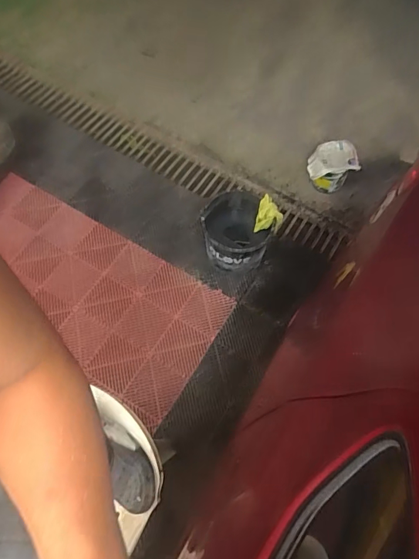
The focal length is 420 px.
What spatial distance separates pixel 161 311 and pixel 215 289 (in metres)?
0.272

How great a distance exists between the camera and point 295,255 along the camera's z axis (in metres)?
2.101

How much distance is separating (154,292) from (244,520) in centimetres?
127.0

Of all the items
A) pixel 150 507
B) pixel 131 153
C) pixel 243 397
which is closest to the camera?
pixel 150 507

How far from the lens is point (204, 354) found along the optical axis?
1854mm

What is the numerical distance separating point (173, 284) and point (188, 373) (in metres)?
0.431

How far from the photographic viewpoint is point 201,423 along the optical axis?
1.734 m

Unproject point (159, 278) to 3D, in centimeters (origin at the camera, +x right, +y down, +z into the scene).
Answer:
(-23.4, -0.9, 202.2)

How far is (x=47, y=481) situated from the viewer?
0.329 meters

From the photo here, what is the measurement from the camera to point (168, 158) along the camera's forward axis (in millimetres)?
2605

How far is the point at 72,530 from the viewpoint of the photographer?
31.7 cm

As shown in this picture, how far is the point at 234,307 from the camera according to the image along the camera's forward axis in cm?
194.6

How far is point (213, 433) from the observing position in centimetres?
169.3

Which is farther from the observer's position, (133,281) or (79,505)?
(133,281)

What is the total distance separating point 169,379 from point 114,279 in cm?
55.7

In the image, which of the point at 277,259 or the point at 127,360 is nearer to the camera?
the point at 127,360

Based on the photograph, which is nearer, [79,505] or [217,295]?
[79,505]

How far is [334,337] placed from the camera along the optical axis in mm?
997

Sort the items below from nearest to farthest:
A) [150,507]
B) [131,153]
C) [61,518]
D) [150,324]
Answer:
[61,518] < [150,507] < [150,324] < [131,153]

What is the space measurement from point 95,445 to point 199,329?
1571 millimetres

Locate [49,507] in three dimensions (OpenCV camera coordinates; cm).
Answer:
(-11.9, 17.0, 32.3)

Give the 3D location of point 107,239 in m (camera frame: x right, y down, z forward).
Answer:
(-0.505, -0.200, 2.122)

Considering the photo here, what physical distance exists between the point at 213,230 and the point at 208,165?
598 mm
